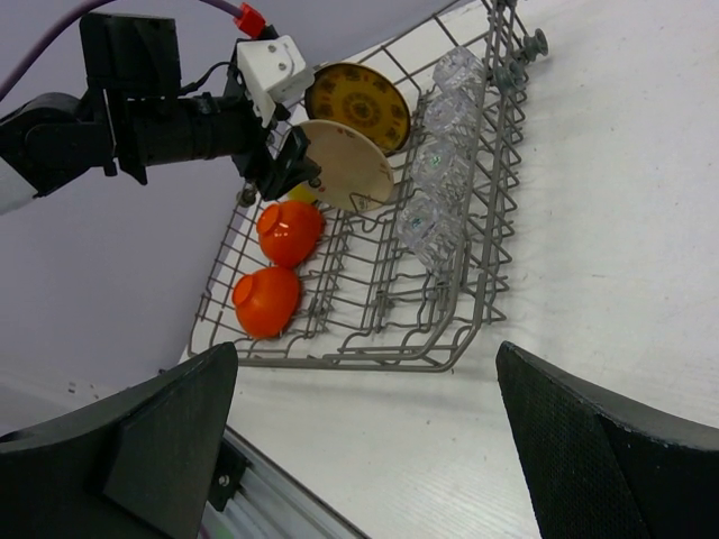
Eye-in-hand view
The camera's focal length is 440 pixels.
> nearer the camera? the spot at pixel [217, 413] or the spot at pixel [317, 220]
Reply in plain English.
Of the spot at pixel [217, 413] and the spot at pixel [317, 220], the one in front from the camera's view is the spot at pixel [217, 413].
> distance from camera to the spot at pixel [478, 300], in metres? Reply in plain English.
The spot at pixel [478, 300] is at a depth of 0.381m.
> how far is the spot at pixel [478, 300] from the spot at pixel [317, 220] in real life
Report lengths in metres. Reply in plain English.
The distance of the spot at pixel [317, 220] from the spot at pixel [478, 300] is about 0.332m.
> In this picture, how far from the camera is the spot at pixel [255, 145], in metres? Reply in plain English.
The estimated depth of the spot at pixel [255, 145] from the camera is 0.431m.
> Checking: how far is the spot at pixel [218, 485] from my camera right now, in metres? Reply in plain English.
The camera sees the spot at pixel [218, 485] at a depth of 0.546m.
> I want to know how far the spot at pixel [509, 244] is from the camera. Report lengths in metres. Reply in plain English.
The z-distance from the camera to the spot at pixel [509, 244] is 0.422m.
